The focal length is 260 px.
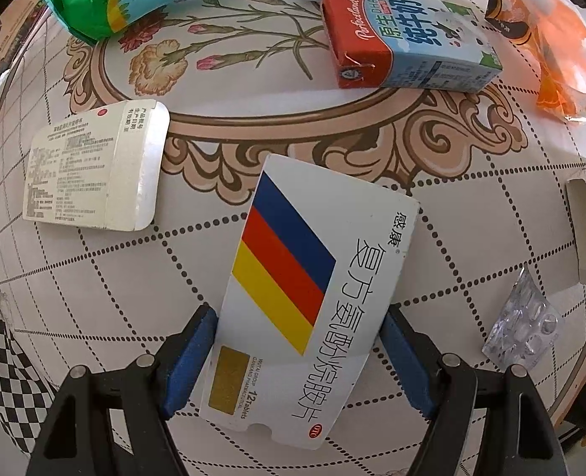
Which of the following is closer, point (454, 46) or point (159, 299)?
point (454, 46)

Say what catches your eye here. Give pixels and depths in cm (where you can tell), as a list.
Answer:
- milk carton [408,44]
- white medicine box [307,298]: 12.1 cm
- orange wrapper [555,33]
- patterned table [484,214]: 13.2 cm
- blister pack [524,323]

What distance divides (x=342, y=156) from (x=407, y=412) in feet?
0.569

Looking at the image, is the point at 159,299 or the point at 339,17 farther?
the point at 159,299

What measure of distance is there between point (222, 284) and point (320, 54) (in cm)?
15.3

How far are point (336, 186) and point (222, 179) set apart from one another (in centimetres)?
6.3

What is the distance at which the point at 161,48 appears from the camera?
0.139 meters

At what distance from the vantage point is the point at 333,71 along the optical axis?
0.134m

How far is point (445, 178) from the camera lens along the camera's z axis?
0.133 meters

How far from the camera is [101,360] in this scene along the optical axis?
0.149 metres

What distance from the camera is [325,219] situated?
12.2cm

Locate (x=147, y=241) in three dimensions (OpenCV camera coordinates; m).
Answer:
(-0.090, 0.002, 0.144)

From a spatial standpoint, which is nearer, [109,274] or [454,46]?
[454,46]

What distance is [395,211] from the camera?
0.121 meters

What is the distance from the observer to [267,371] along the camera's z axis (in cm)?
12.1

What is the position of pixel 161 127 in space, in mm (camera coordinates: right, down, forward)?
(-82, -69, 136)

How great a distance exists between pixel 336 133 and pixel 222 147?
0.213ft

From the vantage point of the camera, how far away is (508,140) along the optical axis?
129 millimetres
